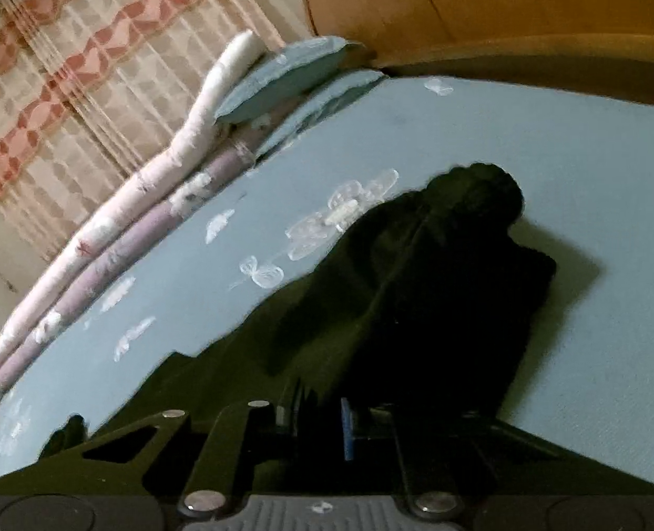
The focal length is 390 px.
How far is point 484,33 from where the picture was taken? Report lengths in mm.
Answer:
443
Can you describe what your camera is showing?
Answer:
A crumpled dark piece of cloth lies on a light blue bed cover with white floral designs, with pillows or rolled bedding, a patterned curtain and a wooden headboard behind it and gripper parts along the bottom edge.
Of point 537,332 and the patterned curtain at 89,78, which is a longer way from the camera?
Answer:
patterned curtain at 89,78
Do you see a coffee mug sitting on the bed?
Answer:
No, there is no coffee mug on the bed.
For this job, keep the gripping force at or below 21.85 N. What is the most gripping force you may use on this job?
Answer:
21.85 N
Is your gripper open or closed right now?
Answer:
It looks open
